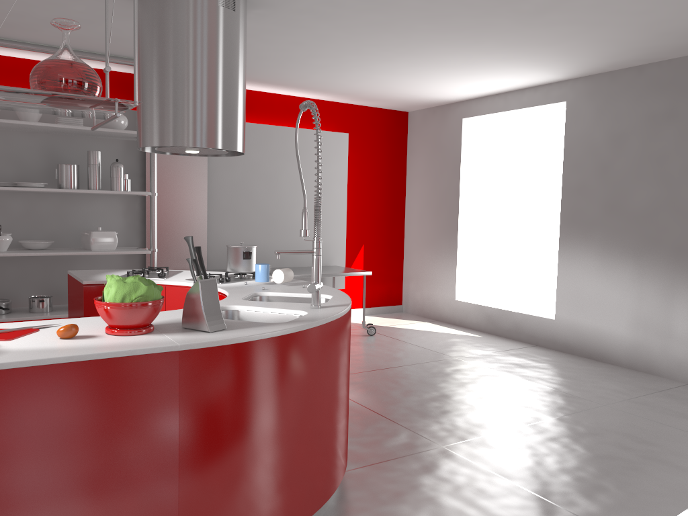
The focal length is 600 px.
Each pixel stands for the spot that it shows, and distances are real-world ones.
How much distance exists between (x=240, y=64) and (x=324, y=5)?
69 cm

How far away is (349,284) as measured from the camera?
738 centimetres

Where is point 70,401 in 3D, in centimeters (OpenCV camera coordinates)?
(-79, 41, 172)

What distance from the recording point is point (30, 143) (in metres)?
5.14

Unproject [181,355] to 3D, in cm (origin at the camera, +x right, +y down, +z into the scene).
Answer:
(-51, 31, 189)

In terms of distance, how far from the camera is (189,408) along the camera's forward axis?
1913mm

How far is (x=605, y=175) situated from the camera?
5.33 meters

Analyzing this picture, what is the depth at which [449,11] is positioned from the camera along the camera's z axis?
381 cm

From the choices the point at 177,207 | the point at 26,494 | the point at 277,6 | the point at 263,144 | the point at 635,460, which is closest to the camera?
the point at 26,494

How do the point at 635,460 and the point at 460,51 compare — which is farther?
the point at 460,51

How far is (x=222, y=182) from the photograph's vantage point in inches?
240

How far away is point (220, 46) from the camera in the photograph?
3394mm

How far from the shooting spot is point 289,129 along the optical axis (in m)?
6.45

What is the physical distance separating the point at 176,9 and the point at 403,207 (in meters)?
4.81

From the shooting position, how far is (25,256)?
5.19 metres

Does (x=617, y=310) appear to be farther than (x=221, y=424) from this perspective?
Yes

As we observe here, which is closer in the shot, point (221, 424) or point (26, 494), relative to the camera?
point (26, 494)

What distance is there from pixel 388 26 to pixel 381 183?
3.44 metres

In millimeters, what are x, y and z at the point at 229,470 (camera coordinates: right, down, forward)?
(-388, 721, 2020)

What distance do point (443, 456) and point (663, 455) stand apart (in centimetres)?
124

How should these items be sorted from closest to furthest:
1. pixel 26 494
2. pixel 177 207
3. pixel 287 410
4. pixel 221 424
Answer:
pixel 26 494
pixel 221 424
pixel 287 410
pixel 177 207

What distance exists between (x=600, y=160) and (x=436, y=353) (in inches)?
90.6

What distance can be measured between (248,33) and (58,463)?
3515mm
